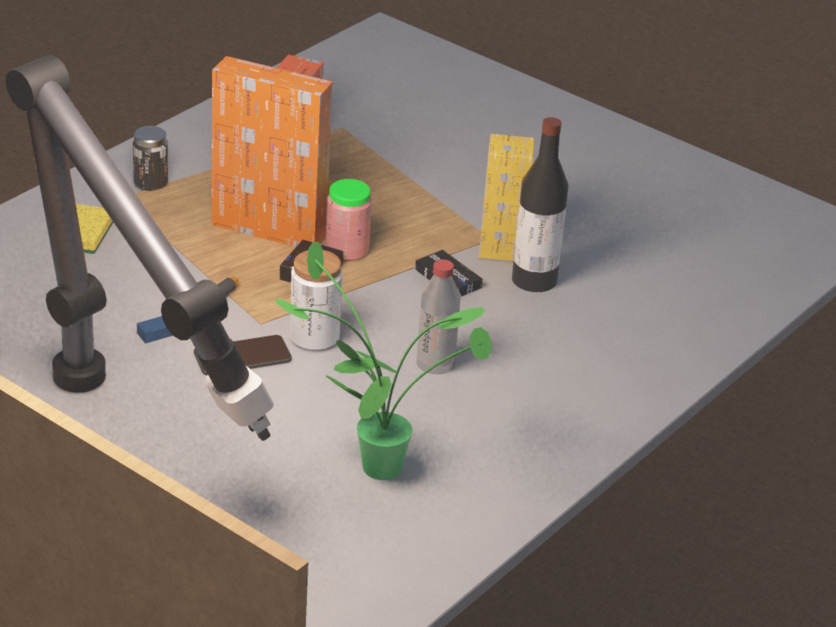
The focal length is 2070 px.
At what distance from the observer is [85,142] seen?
2819mm

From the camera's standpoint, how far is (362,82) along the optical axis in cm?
394.4

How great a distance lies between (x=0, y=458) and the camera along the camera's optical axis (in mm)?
2687

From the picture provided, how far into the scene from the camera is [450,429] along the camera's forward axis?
3087mm

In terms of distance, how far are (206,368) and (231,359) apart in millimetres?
38

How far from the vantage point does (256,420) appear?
9.181 feet

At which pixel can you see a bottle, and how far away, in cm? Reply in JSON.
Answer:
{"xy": [433, 311], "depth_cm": 313.2}

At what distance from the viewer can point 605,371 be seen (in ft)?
10.603

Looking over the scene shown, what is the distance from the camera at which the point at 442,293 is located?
3120 mm

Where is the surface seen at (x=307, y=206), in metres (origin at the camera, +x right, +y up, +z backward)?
(-0.182, 0.176, -3.406)

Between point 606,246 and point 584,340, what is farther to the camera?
point 606,246

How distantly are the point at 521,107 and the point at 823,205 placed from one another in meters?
0.605

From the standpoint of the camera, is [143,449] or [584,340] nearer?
[143,449]

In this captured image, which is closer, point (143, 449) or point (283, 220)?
point (143, 449)

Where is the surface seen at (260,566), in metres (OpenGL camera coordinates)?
(-0.185, -0.296, -2.417)

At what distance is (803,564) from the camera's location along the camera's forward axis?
3.873m

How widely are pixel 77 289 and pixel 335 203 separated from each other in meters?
0.534

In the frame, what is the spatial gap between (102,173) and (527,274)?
852mm
